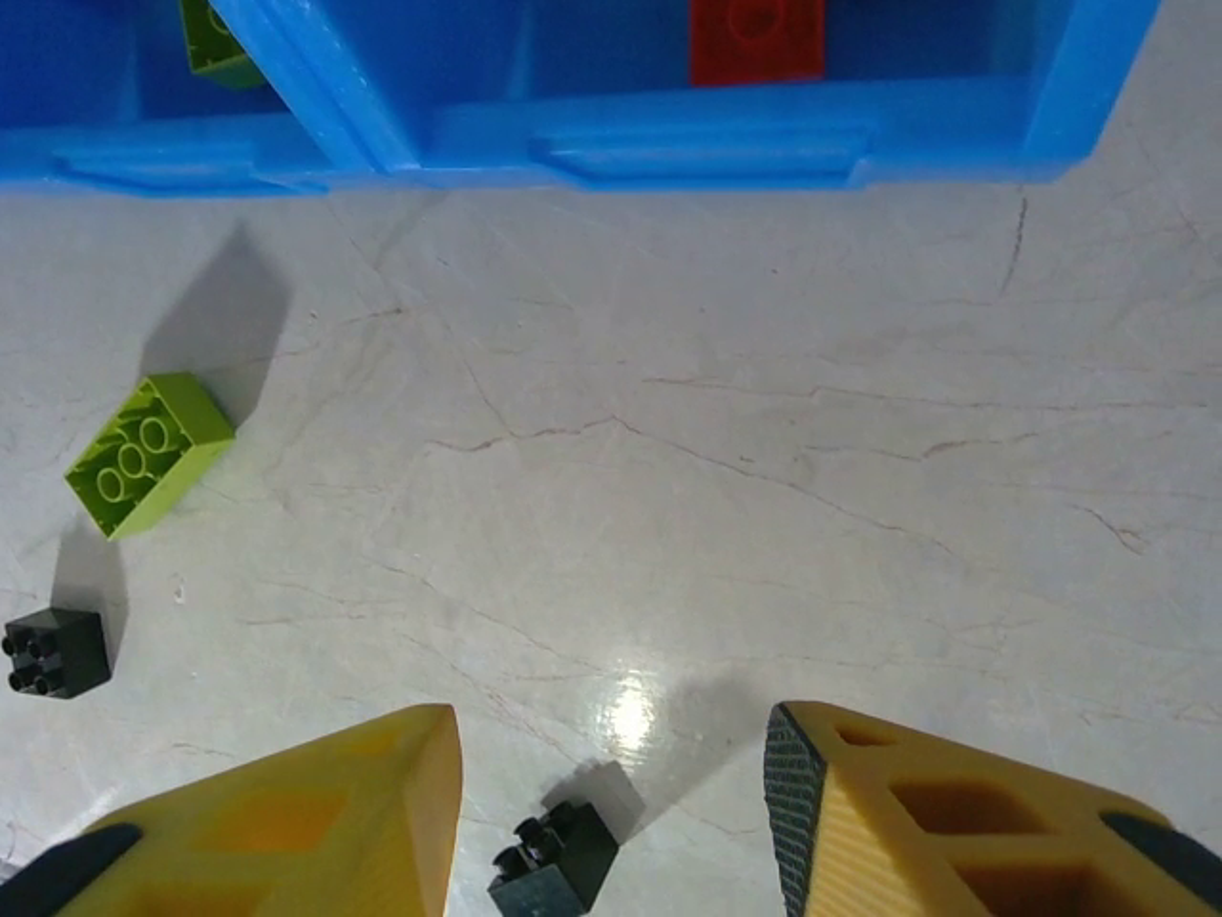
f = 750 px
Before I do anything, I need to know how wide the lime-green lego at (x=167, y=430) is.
around 3.7 cm

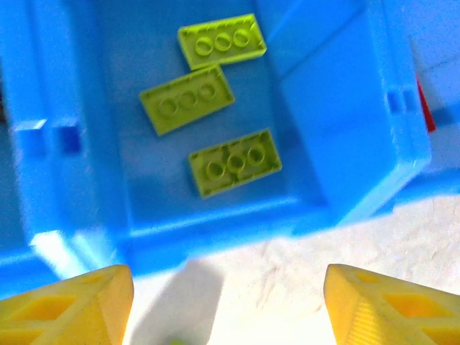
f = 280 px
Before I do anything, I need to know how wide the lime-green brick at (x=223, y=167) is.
around 3.2 cm

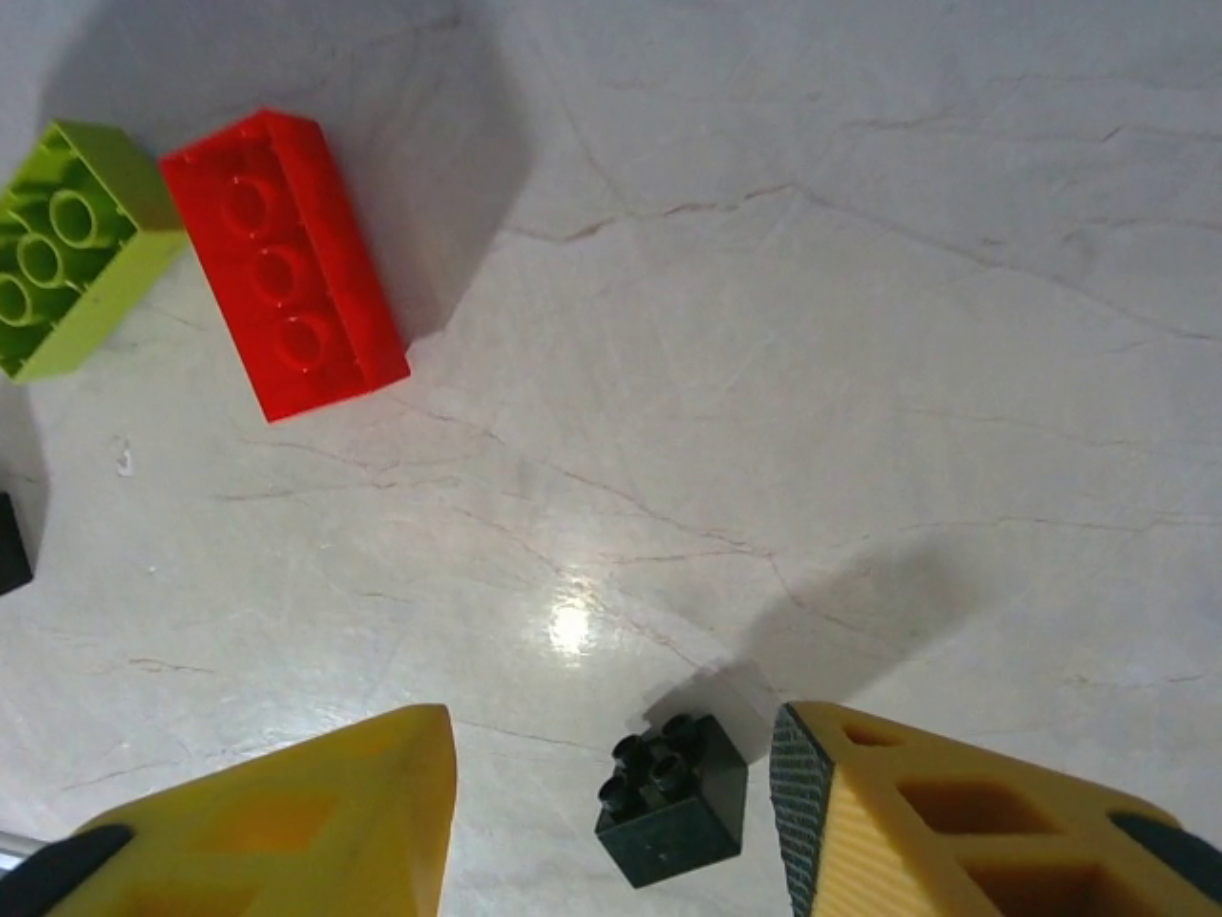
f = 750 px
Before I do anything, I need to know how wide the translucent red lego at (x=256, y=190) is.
around 3.6 cm

